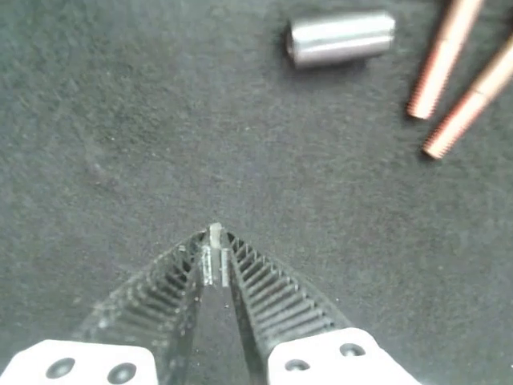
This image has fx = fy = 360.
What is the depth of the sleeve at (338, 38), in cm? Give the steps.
Real size ≈ 3.8 cm
Opposite edges: (286, 45), (394, 31)
Apparent size = √((394 - 286)² + (45 - 31)²) = 109 px
Distance = focal length × real size / apparent size = 360 × 3.8 / 109 = 12.6 cm
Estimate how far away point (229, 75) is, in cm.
14.2
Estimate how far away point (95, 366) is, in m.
0.070
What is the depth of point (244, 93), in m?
0.144
